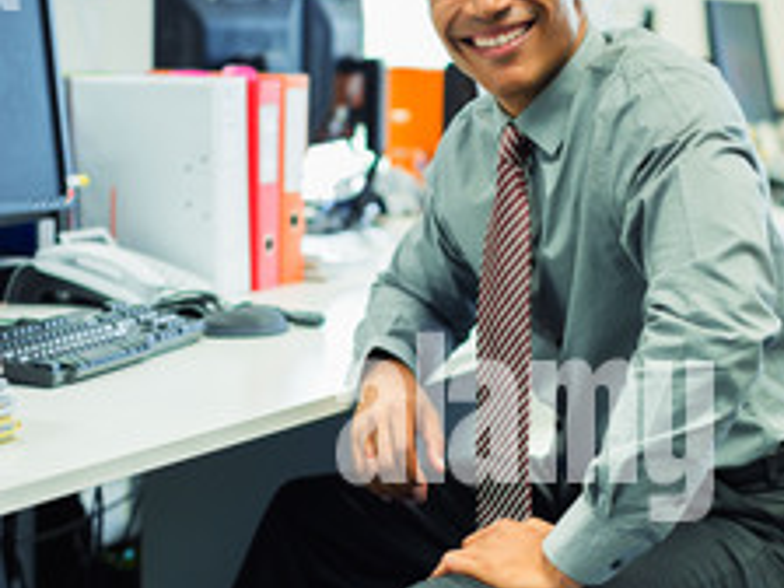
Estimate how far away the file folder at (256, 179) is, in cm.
255.9
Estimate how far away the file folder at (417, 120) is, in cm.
355.7
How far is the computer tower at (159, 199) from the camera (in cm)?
249.4
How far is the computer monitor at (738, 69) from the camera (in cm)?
451.8
